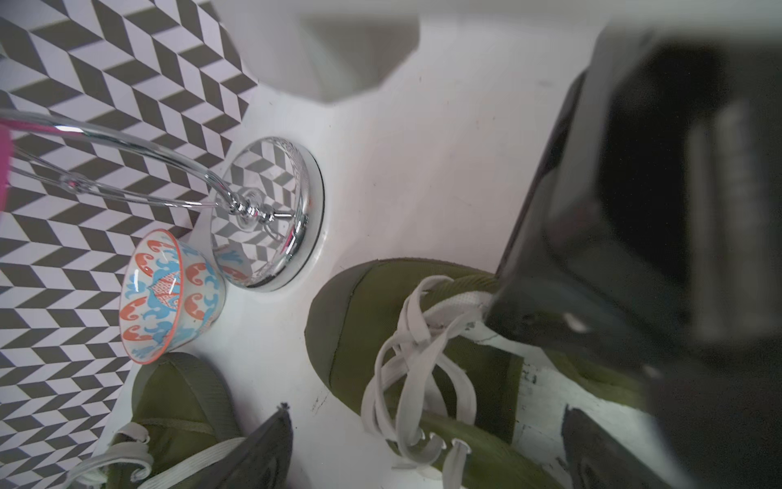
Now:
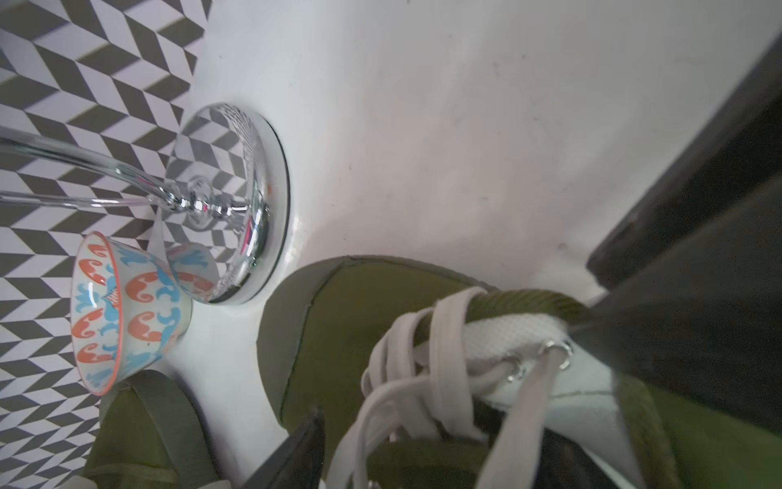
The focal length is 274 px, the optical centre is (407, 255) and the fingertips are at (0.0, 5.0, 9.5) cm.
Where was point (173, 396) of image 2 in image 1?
[205, 371]
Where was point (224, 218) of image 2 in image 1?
[267, 222]
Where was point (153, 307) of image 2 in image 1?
[202, 290]
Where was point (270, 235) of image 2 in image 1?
[305, 239]
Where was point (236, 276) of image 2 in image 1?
[274, 268]
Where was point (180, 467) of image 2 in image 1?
[214, 423]
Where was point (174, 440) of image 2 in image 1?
[208, 403]
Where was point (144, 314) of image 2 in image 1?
[195, 295]
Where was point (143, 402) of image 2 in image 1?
[181, 373]
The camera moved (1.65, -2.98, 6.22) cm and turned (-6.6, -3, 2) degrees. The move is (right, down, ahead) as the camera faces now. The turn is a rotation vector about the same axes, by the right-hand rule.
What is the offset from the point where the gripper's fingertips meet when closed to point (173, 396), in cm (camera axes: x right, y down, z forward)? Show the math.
Same point in image 1: (205, 371)
Lens distortion: small
Without the rotation = (205, 371) rotated by (6.6, 3, -2) degrees = (237, 338)
Parallax in x = 237 - 173 = 64 px
Pixels from centre = 237 - 407 = -170 px
Depth = (focal length · move right - pixels from centre · move ahead) / parallax = (274 · 1.65 - (-170) · 6.22) / 64 = (452.1 - (-1057.4)) / 64 = 1509.5 / 64 = 23.6 cm
Right of the camera ≈ -20.3 cm
Down from the camera ≈ 11.3 cm
From the fingertips = (right, down, depth) - fingertips = (-20.3, 11.3, 23.6) - (0.0, 5.0, 9.5) = (-20.3, 6.3, 14.1) cm
Would the fingertips close on that exact spot? no
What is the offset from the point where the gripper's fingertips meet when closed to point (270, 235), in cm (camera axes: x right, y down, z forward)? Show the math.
Same point in image 1: (305, 239)
Lens distortion: small
Without the rotation = (305, 239) rotated by (6.6, 3, -2) degrees = (319, 211)
Parallax in x = 319 - 270 = 49 px
Pixels from centre = 319 - 407 = -88 px
Depth = (focal length · move right - pixels from centre · move ahead) / parallax = (274 · 1.65 - (-88) · 6.22) / 49 = (452.1 - (-547.36)) / 49 = 999.46 / 49 = 20.4 cm
Right of the camera = (x - centre x) · depth / focal length = (270 - 407) · 20.4 / 274 = -10.2 cm
Down from the camera = (y - centre y) · depth / focal length = (235 - 255) · 20.4 / 274 = -1.5 cm
From the fingertips = (right, down, depth) - fingertips = (-10.2, -1.5, 20.4) - (0.0, 5.0, 9.5) = (-10.2, -6.5, 10.9) cm
Would the fingertips close on that exact spot? no
